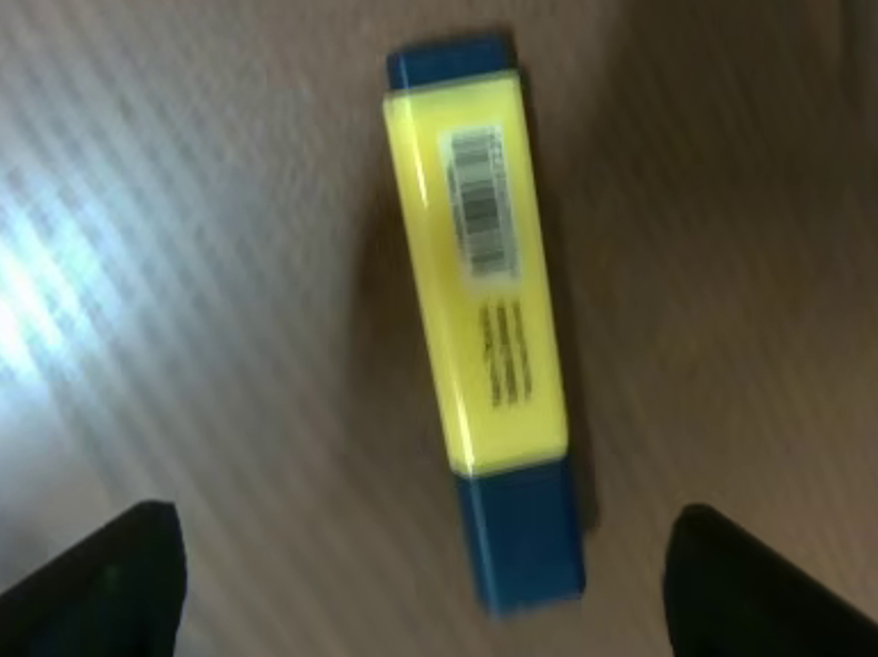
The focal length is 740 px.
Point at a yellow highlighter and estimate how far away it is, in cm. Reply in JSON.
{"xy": [454, 101], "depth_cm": 13.2}
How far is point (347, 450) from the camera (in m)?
0.160
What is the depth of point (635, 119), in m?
0.151
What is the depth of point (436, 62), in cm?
13.3
